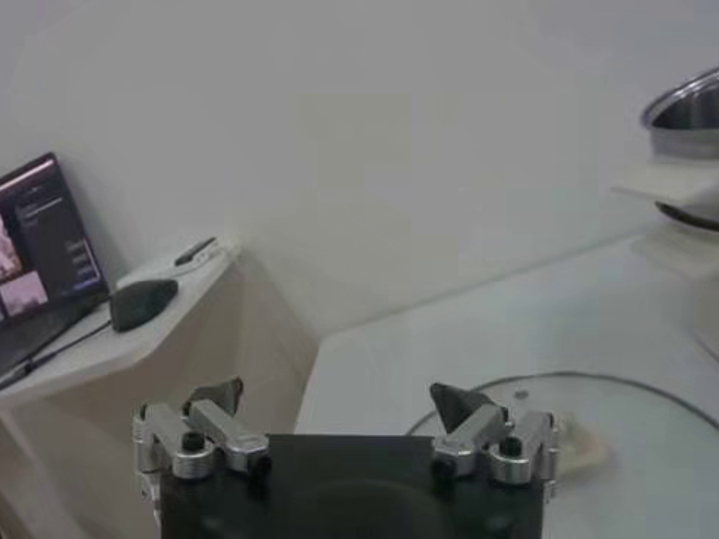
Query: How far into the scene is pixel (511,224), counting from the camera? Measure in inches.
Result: Around 28.5 in.
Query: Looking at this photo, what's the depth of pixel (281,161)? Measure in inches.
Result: Around 28.5 in.
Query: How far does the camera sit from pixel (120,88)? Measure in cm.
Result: Around 70.4 cm.
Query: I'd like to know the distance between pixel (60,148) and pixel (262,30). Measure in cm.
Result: Around 38.7 cm.
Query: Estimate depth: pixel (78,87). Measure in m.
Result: Around 0.708 m.
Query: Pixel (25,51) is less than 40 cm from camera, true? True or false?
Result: False.
